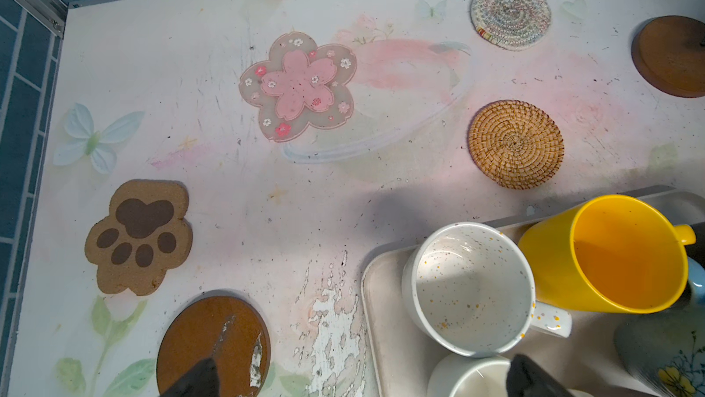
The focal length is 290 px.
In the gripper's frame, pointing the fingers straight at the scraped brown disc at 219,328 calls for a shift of 14.4 cm to the left and 16.0 cm down.
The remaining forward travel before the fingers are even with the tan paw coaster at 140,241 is 20.7 cm.
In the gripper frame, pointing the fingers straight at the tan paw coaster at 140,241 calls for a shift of 24.9 cm to the left and 10.8 cm down.
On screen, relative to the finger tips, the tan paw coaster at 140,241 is higher.
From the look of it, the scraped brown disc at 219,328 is 29.3 cm from the camera.
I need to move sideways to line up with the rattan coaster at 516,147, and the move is 17.9 cm to the right.
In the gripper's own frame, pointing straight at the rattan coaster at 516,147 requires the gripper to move down.
